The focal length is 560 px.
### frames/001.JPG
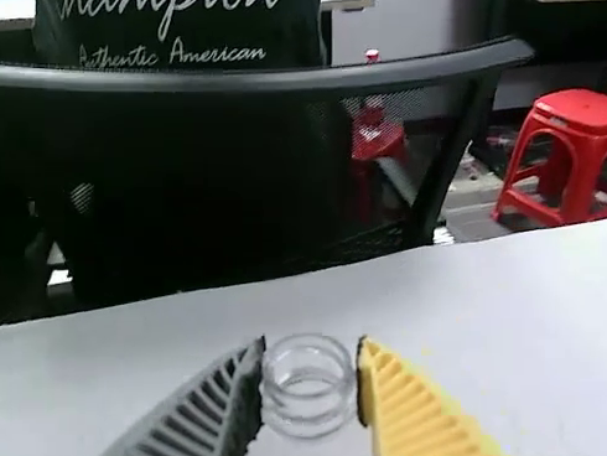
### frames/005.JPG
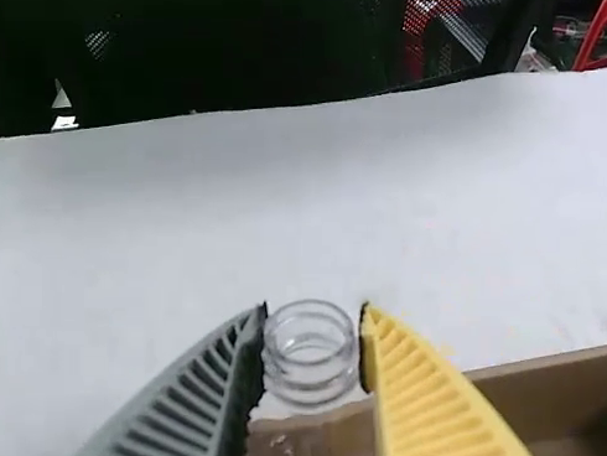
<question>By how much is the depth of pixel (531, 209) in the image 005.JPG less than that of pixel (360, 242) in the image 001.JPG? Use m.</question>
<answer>0.302 m.</answer>
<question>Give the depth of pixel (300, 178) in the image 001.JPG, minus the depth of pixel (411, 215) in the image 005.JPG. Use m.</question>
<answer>0.199 m.</answer>
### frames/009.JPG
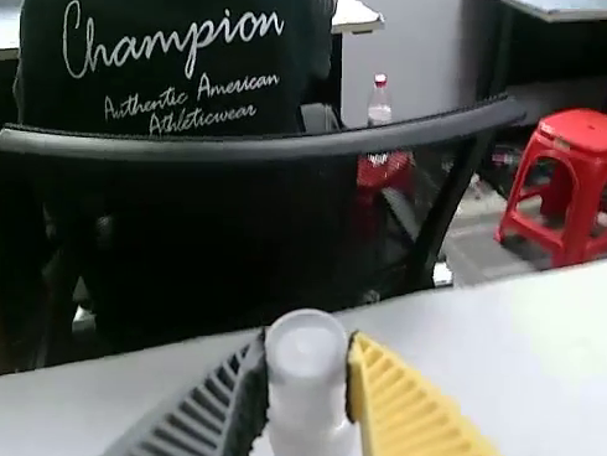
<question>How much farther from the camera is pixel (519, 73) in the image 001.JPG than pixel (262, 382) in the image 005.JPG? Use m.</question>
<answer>2.023 m.</answer>
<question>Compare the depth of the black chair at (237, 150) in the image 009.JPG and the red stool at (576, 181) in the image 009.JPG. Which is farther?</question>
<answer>The red stool.</answer>
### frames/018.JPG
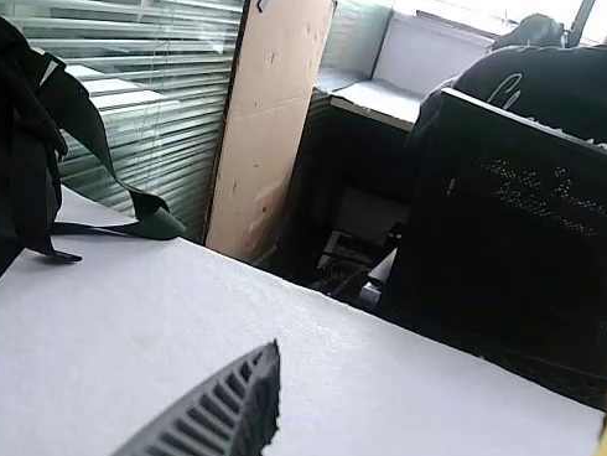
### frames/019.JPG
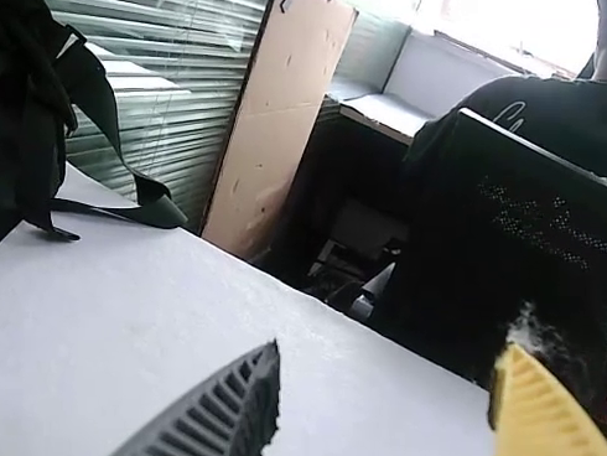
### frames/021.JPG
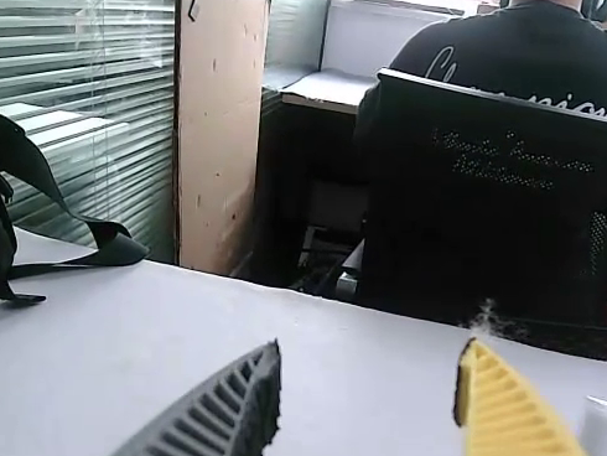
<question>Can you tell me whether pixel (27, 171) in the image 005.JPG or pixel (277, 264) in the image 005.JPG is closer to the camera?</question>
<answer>Pixel (277, 264) in the image 005.JPG.</answer>
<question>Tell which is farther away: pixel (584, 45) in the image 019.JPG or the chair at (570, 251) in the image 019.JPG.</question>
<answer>Pixel (584, 45) in the image 019.JPG.</answer>
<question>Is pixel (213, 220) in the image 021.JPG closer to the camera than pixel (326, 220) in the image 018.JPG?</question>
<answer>Yes.</answer>
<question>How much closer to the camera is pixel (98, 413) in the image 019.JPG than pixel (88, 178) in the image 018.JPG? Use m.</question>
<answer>0.469 m.</answer>
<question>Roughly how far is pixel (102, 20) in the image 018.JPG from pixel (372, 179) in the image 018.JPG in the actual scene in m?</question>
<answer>Around 1.316 m.</answer>
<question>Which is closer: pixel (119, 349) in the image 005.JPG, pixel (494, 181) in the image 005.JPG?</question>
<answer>Pixel (119, 349) in the image 005.JPG.</answer>
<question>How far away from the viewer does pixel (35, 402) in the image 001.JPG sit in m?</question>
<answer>Around 0.391 m.</answer>
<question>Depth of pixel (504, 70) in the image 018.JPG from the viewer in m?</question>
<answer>Around 0.903 m.</answer>
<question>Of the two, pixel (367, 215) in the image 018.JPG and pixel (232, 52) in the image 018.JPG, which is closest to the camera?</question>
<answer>Pixel (232, 52) in the image 018.JPG.</answer>
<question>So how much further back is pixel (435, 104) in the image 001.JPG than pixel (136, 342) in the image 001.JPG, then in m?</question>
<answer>Around 0.085 m.</answer>
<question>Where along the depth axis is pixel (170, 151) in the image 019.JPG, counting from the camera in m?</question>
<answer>Around 0.965 m.</answer>
